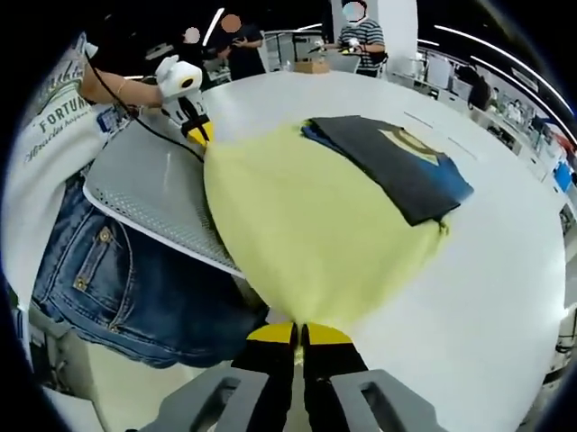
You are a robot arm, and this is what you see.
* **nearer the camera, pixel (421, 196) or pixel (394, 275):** Pixel (394, 275)
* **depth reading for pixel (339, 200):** 0.210 m
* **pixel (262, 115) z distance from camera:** 0.450 m
